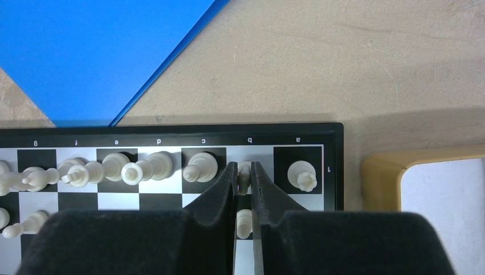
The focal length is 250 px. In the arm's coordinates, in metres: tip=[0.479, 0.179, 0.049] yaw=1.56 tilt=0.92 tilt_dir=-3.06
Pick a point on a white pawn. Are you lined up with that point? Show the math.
White pawn: at (201, 170)
Where the gripper would land if lowered vertically: (250, 163)
Gap right in the picture ≈ -0.029 m
Gap up in the picture ≈ -0.003 m
Picture right, in the arm's axes = (cos(yaw), sin(yaw)) = (cos(1.56), sin(1.56)) = (0.011, 1.000)
Picture up, in the arm's axes = (-sin(yaw), cos(yaw)) = (-1.000, 0.011)
Move = gap right × picture right + gap up × picture up = -0.029 × (0.011, 1.000) + (-0.003) × (-1.000, 0.011) = (0.003, -0.029) m
Target = tip + move = (0.479, 0.179) + (0.003, -0.029) = (0.482, 0.150) m
Length of the move = √(0.003² + (-0.029)²) = 0.029 m
Lined up (within 0.02 m)? 0.029 ≥ 0.02, so no
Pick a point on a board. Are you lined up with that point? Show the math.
Board: at (275, 144)
Where the gripper would land if lowered vertically: (250, 163)
Gap right in the picture ≈ 0.018 m
Gap up in the picture ≈ 0.014 m
Picture right, in the arm's axes = (cos(yaw), sin(yaw)) = (cos(1.56), sin(1.56)) = (0.011, 1.000)
Picture up, in the arm's axes = (-sin(yaw), cos(yaw)) = (-1.000, 0.011)
Move = gap right × picture right + gap up × picture up = 0.018 × (0.011, 1.000) + 0.014 × (-1.000, 0.011) = (-0.014, 0.018) m
Target = tip + move = (0.479, 0.179) + (-0.014, 0.018) = (0.465, 0.197) m
Length of the move = √((-0.014)² + 0.018²) = 0.023 m
Lined up (within 0.02 m)? 0.023 ≥ 0.02, so no
